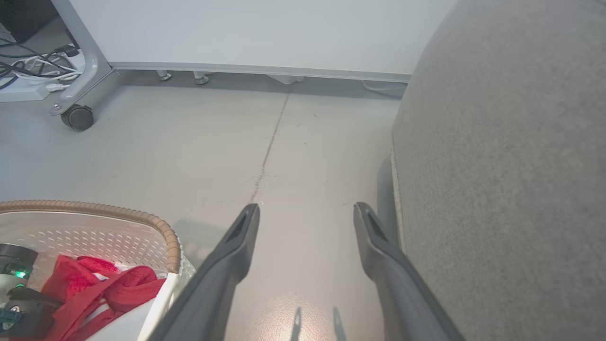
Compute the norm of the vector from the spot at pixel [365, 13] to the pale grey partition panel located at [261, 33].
0.218 metres.

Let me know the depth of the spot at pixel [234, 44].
0.519 metres.

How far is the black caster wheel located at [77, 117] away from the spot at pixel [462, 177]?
0.728 metres.

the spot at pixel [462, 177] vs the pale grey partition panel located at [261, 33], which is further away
The pale grey partition panel located at [261, 33].

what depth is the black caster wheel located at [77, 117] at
0.516 metres.

